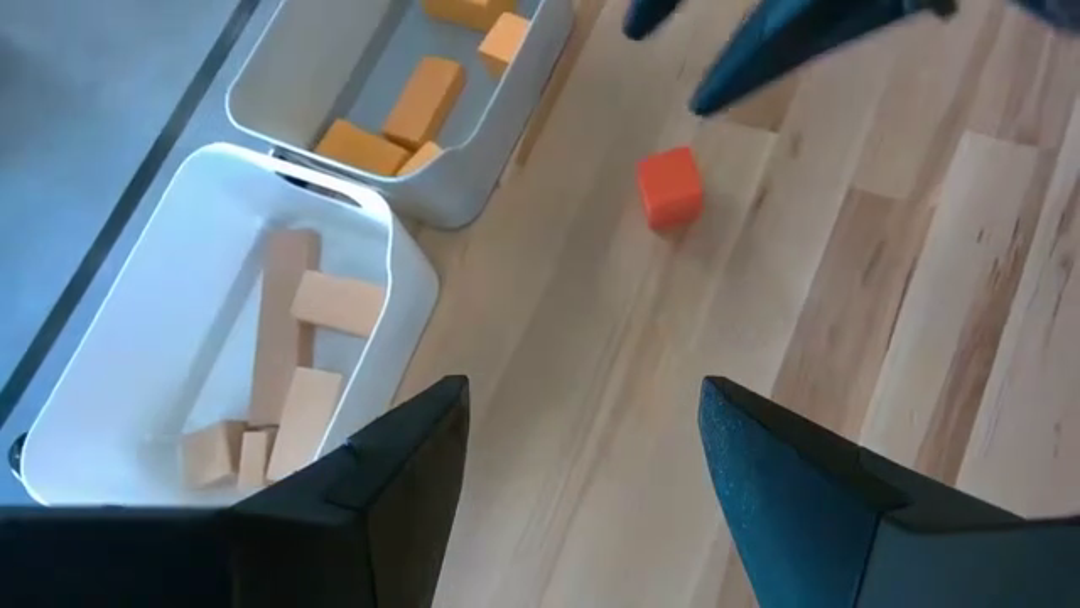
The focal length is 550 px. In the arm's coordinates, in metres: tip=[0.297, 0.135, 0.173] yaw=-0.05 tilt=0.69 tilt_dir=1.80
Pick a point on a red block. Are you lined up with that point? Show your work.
Red block: pixel (669, 178)
Spot straight below the gripper: (645, 451)
Gap right in the image ≈ 0.022 m
Gap up in the image ≈ 0.138 m
Image right, in the arm's axes = (cos(yaw), sin(yaw)) = (cos(-0.05), sin(-0.05)) = (0.999, -0.050)
Image up, in the arm's axes = (-sin(yaw), cos(yaw)) = (0.050, 0.999)
Move = gap right × image right + gap up × image up = 0.022 × (0.999, -0.050) + 0.138 × (0.050, 0.999) = (0.029, 0.137) m
Target = tip + move = (0.297, 0.135) + (0.029, 0.137) = (0.326, 0.272) m
Length of the move = √(0.029² + 0.137²) = 0.140 m
Lined up (within 0.02 m)? 0.140 ≥ 0.02, so no
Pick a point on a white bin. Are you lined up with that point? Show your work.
White bin: pixel (340, 51)
Spot straight below the gripper: (645, 451)
Gap right in the image ≈ -0.181 m
Gap up in the image ≈ 0.254 m
Image right, in the arm's axes = (cos(yaw), sin(yaw)) = (cos(-0.05), sin(-0.05)) = (0.999, -0.050)
Image up, in the arm's axes = (-sin(yaw), cos(yaw)) = (0.050, 0.999)
Move = gap right × image right + gap up × image up = -0.181 × (0.999, -0.050) + 0.254 × (0.050, 0.999) = (-0.168, 0.263) m
Target = tip + move = (0.297, 0.135) + (-0.168, 0.263) = (0.129, 0.398) m
Length of the move = √((-0.168)² + 0.263²) = 0.312 m
Lined up (within 0.02 m)? 0.312 ≥ 0.02, so no
